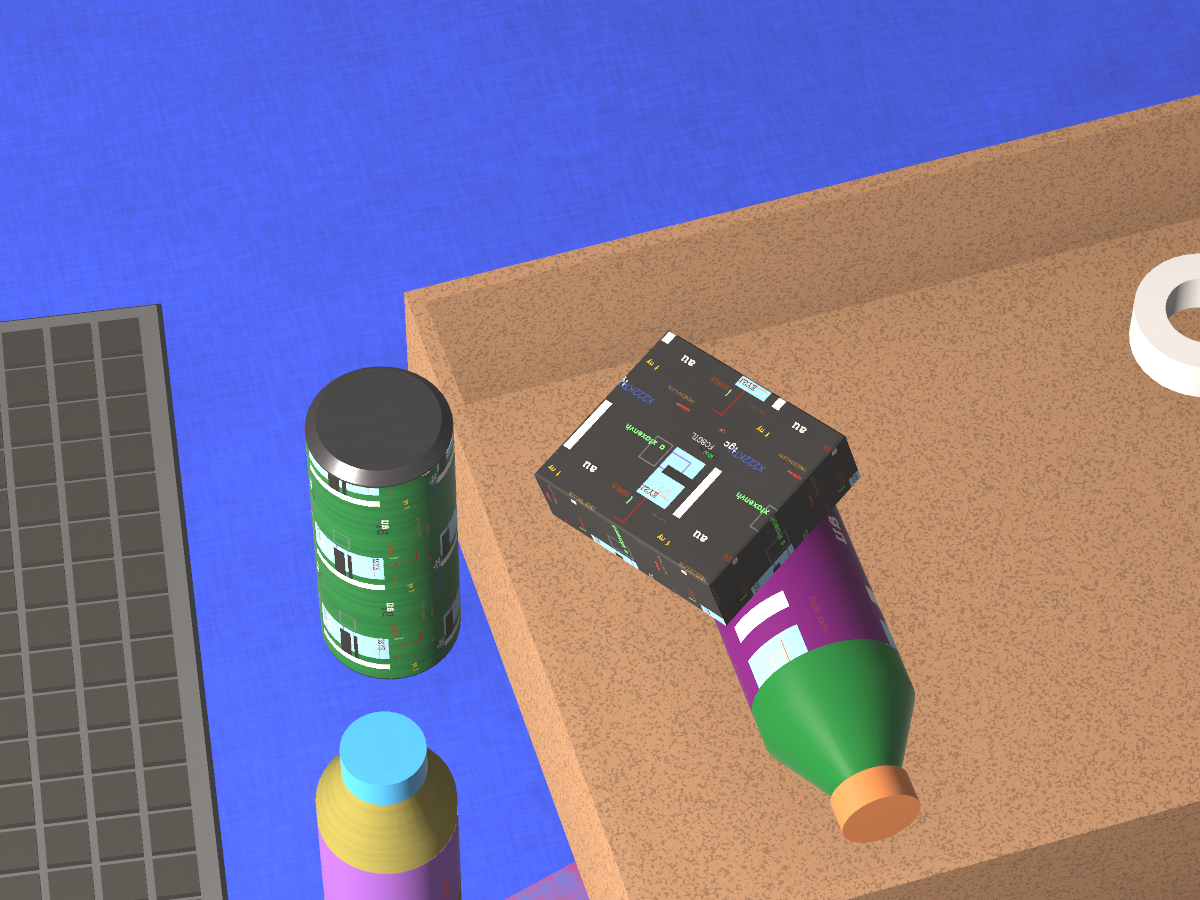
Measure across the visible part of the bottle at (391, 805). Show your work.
True size ~ 4.9 cm
Opposite edges: (316, 809), (457, 803)
Apparent size = sqrt((457 - 316)**2 + (809 - 803)**2) = 141 px
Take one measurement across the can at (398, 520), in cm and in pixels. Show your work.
True size ~ 5.2 cm
Opposite edges: (313, 528), (456, 516)
Apparent size = sqrt((456 - 313)**2 + (528 - 516)**2) = 144 px
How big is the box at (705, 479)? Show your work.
True size ~ 9.4 cm
Opposite edges: (595, 408), (802, 541)
Apparent size = sqrt((802 - 595)**2 + (541 - 408)**2) = 246 px
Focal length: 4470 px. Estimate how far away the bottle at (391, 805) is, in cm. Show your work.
Distance from the camera = focal length * true size / apparent size = 4470 * 4.9 / 141 = 155.3 cm
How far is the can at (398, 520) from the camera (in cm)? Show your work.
Distance from the camera = focal length * true size / apparent size = 4470 * 5.2 / 144 = 161.4 cm
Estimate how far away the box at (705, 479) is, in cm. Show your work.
Distance from the camera = focal length * true size / apparent size = 4470 * 9.4 / 246 = 170.8 cm
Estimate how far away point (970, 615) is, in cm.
169.6
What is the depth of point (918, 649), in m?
1.687
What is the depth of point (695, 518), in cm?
162.1
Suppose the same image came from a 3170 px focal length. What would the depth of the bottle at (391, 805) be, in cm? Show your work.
Distance from the camera = focal length * true size / apparent size = 3170 * 4.9 / 141 = 110.2 cm
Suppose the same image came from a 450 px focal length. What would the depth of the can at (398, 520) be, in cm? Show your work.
Distance from the camera = focal length * true size / apparent size = 450 * 5.2 / 144 = 16.2 cm
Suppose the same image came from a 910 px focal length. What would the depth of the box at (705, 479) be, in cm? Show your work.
Distance from the camera = focal length * true size / apparent size = 910 * 9.4 / 246 = 34.8 cm
